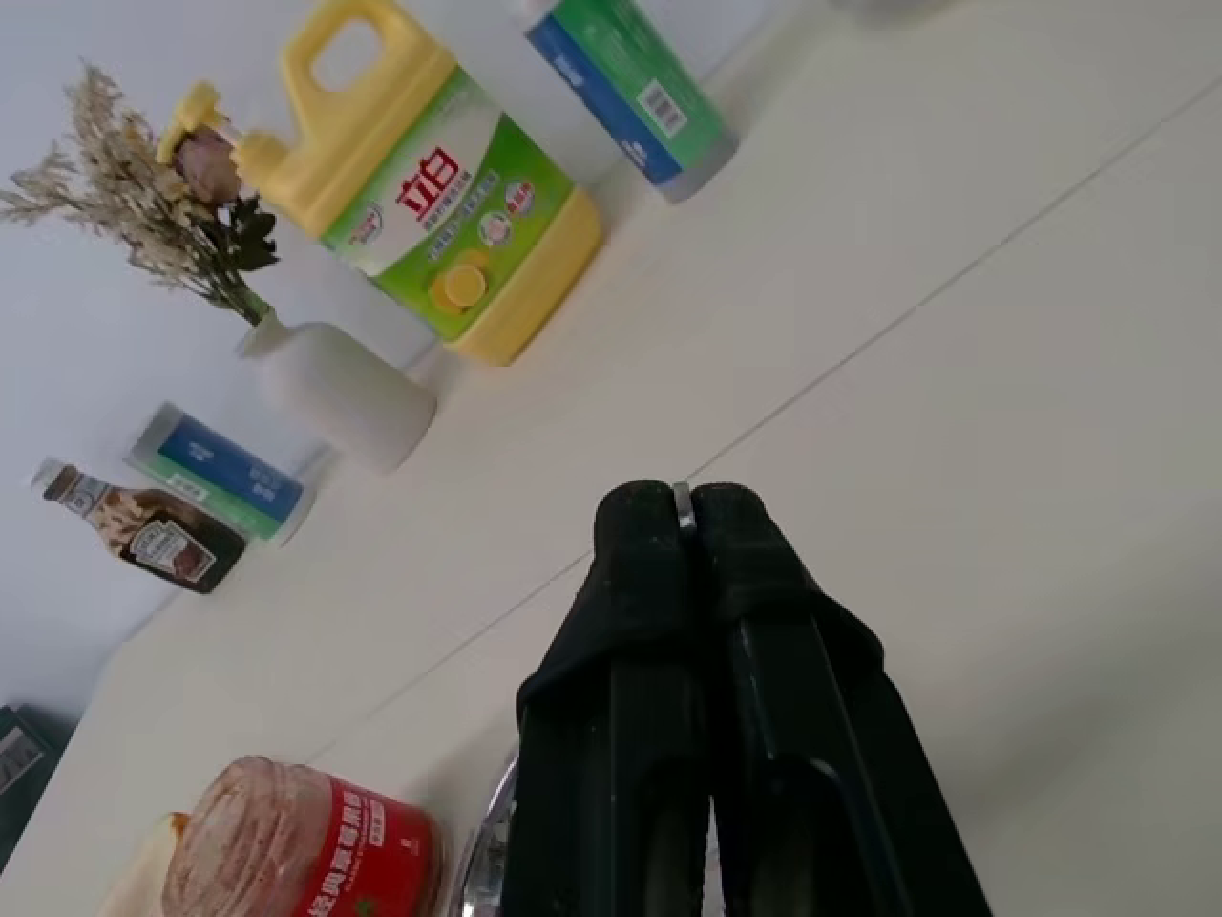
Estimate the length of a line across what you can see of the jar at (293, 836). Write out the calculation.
Real size ≈ 9.7 cm
Endpoints: (182, 836), (438, 836)
Apparent size = 438 − 182 = 256 px
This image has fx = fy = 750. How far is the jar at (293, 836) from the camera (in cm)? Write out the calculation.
Distance = focal length × real size / apparent size = 750 × 9.7 / 256 = 28.4 cm
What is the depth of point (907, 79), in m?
0.400
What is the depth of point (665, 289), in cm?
45.4
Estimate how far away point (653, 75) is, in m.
0.461
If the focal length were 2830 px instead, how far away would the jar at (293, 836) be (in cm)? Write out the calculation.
Distance = focal length × real size / apparent size = 2830 × 9.7 / 256 = 107.2 cm
